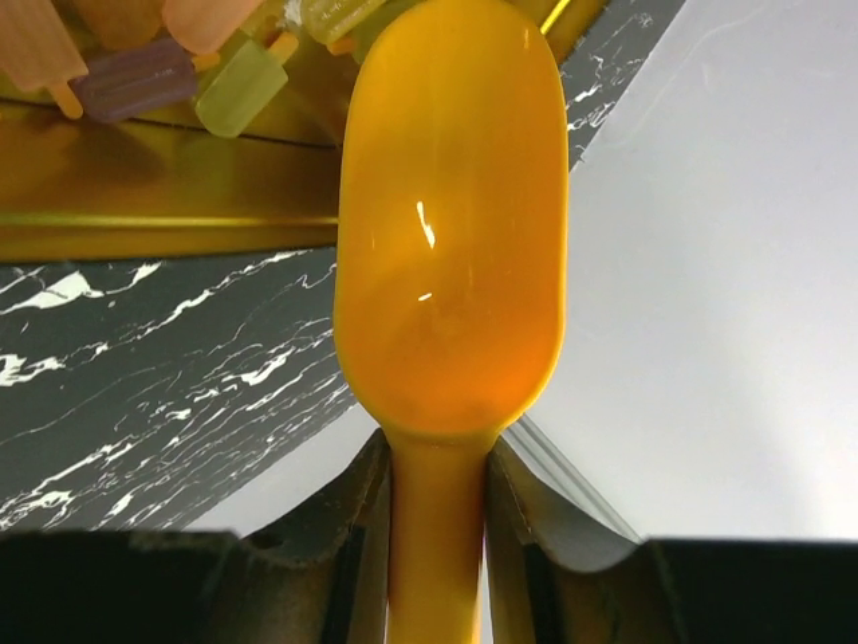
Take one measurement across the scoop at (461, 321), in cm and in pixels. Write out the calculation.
Physical span ≈ 5.0 cm
Opposite edges: (334, 318), (561, 325)
Span in pixels = sqrt((561 - 334)^2 + (325 - 318)^2) = 227 px
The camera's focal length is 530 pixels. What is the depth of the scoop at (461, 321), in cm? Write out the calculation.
Distance from the camera = focal length * physical span / span in pixels = 530 * 5.0 / 227 = 11.7 cm
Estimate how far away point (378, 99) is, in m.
0.109
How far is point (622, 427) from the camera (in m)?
0.664
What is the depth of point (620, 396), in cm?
64.2
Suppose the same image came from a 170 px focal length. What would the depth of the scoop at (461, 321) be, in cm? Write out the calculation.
Distance from the camera = focal length * physical span / span in pixels = 170 * 5.0 / 227 = 3.7 cm
